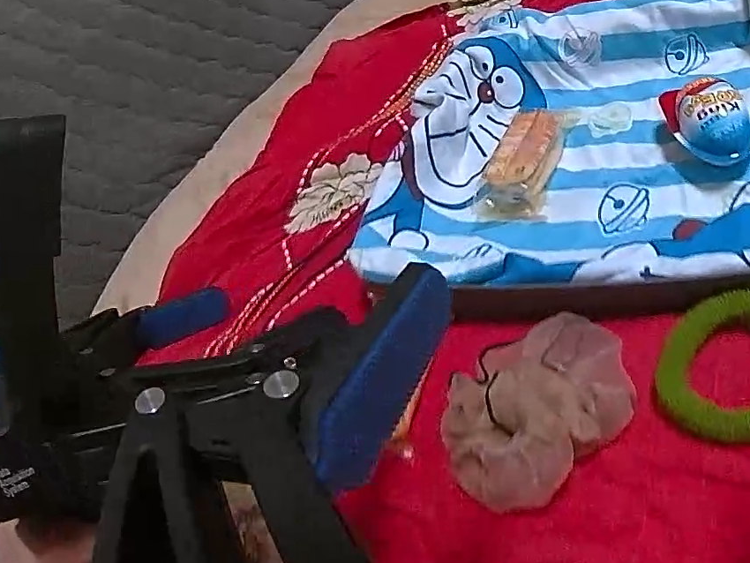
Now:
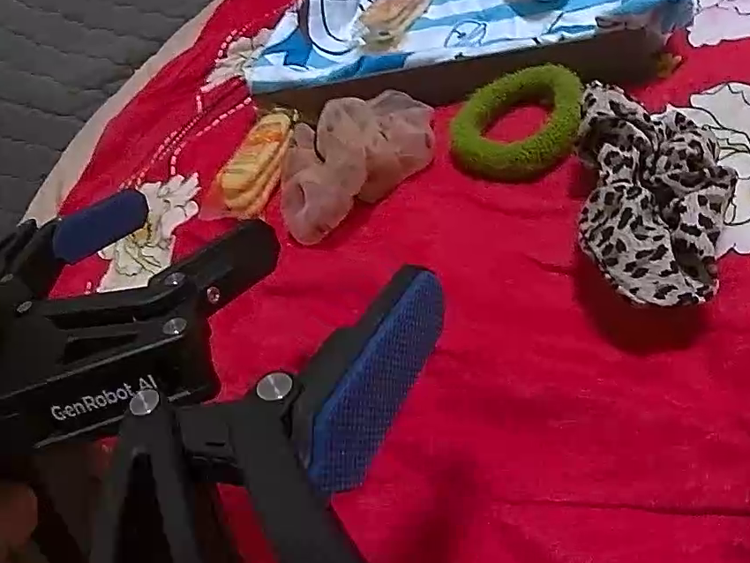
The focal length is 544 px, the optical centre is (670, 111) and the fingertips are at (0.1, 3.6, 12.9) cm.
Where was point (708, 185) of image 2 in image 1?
out of view
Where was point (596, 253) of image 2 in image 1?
out of view
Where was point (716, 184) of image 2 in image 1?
out of view
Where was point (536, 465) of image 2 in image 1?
out of view
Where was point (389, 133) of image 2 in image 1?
[591, 406]
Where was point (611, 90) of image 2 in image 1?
out of view
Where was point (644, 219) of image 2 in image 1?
out of view
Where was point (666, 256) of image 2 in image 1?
out of view
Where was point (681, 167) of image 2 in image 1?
out of view
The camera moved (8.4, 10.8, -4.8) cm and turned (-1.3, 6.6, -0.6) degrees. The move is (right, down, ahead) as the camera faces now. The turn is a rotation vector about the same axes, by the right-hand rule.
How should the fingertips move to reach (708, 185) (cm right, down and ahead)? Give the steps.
In image 1: out of view, so can't triangulate
Depth by eye ≈ 20.5 cm
Right of the camera = (x − centre x) × depth ÷ focal length = (708 − 670) × 20.5 ÷ 544 = 1.4 cm
Down from the camera = (y − centre y) × depth ÷ focal length = (185 − 111) × 20.5 ÷ 544 = 2.8 cm
Offset = (right, down, depth) − fingertips = (1.4, 2.8, 20.5) − (0.1, 3.6, 12.9) = (1.3, -0.8, 7.6) cm
Between the fingers? no
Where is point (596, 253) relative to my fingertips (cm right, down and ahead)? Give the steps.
In image 1: out of view, so can't triangulate
Depth by eye ≈ 18.5 cm
Right of the camera ≈ -2.6 cm
Down from the camera ≈ 5.0 cm
Offset = (right, down, depth) − fingertips = (-2.6, 5.0, 18.5) − (0.1, 3.6, 12.9) = (-2.7, 1.4, 5.6) cm
Between the fingers? no
